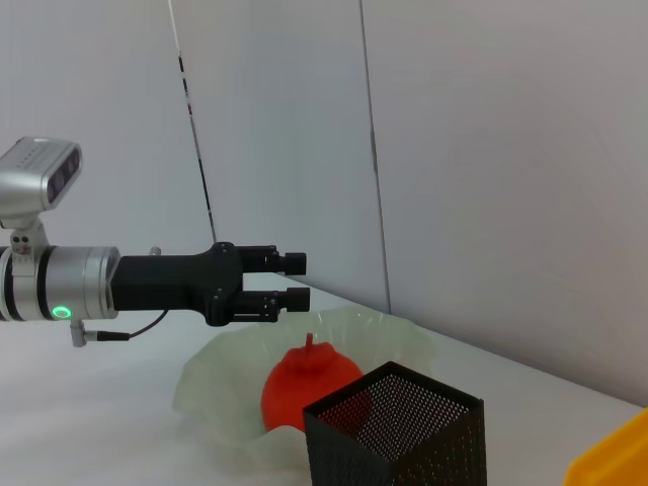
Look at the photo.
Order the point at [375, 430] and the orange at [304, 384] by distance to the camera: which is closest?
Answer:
The point at [375, 430].
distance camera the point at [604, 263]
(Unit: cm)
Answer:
50.5 cm.
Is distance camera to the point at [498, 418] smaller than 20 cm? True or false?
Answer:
False.
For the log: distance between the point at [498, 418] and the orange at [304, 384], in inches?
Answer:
6.4 in.
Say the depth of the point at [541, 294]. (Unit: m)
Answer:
0.563 m.
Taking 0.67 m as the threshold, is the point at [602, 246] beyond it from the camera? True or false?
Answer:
False.
